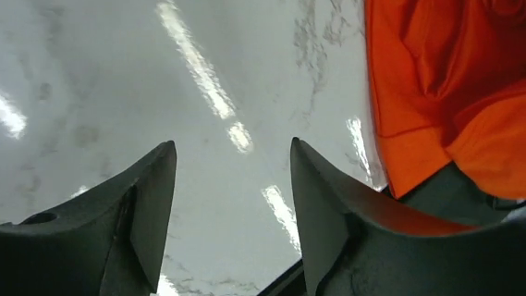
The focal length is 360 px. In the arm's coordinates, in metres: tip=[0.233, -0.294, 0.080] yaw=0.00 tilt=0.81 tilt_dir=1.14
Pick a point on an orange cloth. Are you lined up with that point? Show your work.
Orange cloth: at (446, 15)
Where the gripper would land if lowered straight down: (187, 120)
Gap right in the image ≈ 0.188 m
Gap up in the image ≈ 0.062 m
Image right, in the arm's axes = (cos(yaw), sin(yaw)) = (cos(0.00), sin(0.00)) = (1.000, 0.000)
Image up, in the arm's axes = (-sin(yaw), cos(yaw)) = (0.000, 1.000)
Move = gap right × image right + gap up × image up = 0.188 × (1.000, 0.000) + 0.062 × (0.000, 1.000) = (0.188, 0.062) m
Target = tip + move = (0.233, -0.294) + (0.188, 0.062) = (0.421, -0.232) m
Length of the move = √(0.188² + 0.062²) = 0.198 m
Lined up (within 0.02 m)? 0.198 ≥ 0.02, so no
